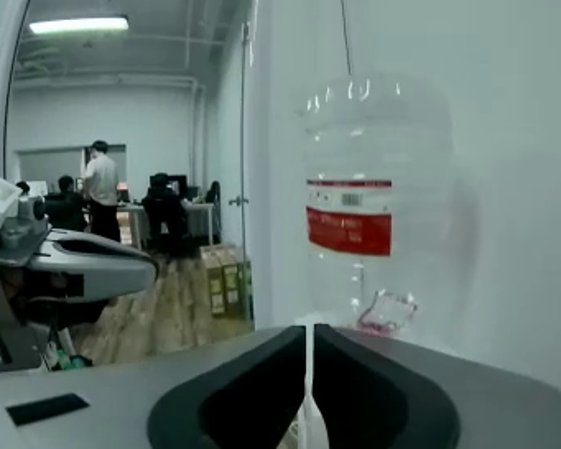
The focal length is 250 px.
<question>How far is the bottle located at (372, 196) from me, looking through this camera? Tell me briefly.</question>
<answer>Roughly 1.0 feet.</answer>
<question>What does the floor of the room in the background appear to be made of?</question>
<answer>The floor appears to be made of wood or a wood-effect material.</answer>
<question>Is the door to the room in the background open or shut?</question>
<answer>The door is open.</answer>
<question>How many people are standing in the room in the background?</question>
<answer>One person is standing in the room.</answer>
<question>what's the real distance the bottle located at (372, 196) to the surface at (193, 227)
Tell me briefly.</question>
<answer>12.6 feet</answer>
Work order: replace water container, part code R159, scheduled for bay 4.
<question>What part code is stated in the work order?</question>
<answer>R159</answer>
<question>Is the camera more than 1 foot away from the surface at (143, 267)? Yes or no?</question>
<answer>No</answer>
